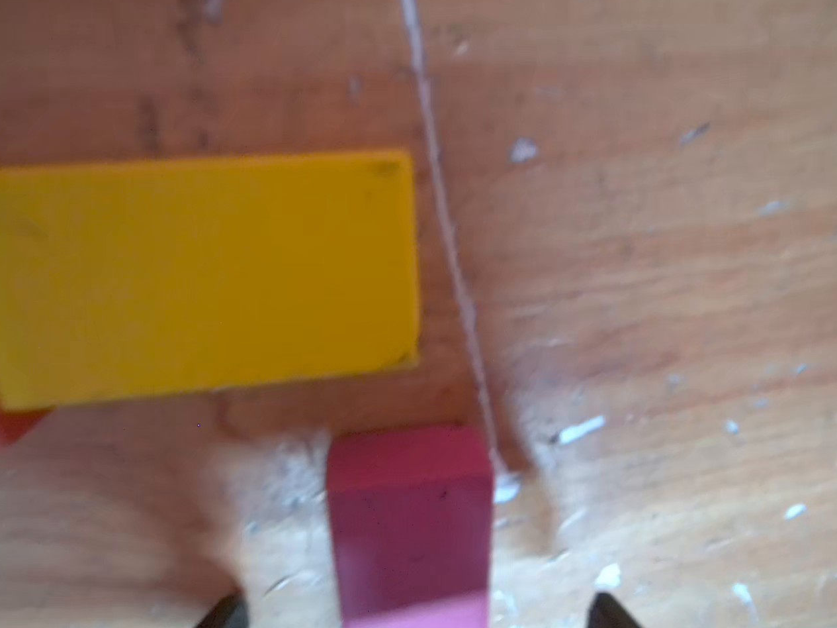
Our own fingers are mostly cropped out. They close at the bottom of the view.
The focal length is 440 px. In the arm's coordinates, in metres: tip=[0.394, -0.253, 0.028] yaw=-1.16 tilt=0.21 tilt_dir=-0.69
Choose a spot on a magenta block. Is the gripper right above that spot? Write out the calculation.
Magenta block: pixel (409, 574)
Where the gripper would land: (415, 617)
Error right in the image ≈ -0.003 m
Error up in the image ≈ 0.022 m
Image right, in the arm's axes = (cos(yaw), sin(yaw)) = (cos(-1.16), sin(-1.16)) = (0.399, -0.917)
Image up, in the arm's axes = (-sin(yaw), cos(yaw)) = (0.917, 0.399)
Move = error right · image right + error up · image up = -0.003 · (0.399, -0.917) + 0.022 · (0.917, 0.399) = (0.019, 0.012) m
New position = tip + move = (0.394, -0.253) + (0.019, 0.012) = (0.413, -0.241) m
Distance to move = √(0.019² + 0.012²) = 0.022 m
Lined up (within 0.02 m)? 0.022 ≥ 0.02, so no
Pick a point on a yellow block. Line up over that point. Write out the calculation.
Yellow block: pixel (186, 277)
Where the gripper would land: (415, 617)
Error right in the image ≈ -0.031 m
Error up in the image ≈ 0.070 m
Image right, in the arm's axes = (cos(yaw), sin(yaw)) = (cos(-1.16), sin(-1.16)) = (0.399, -0.917)
Image up, in the arm's axes = (-sin(yaw), cos(yaw)) = (0.917, 0.399)
Move = error right · image right + error up · image up = -0.031 · (0.399, -0.917) + 0.070 · (0.917, 0.399) = (0.052, 0.056) m
New position = tip + move = (0.394, -0.253) + (0.052, 0.056) = (0.446, -0.197) m
Distance to move = √(0.052² + 0.056²) = 0.076 m
Already lined up (within 0.02 m)? 0.076 ≥ 0.02, so no
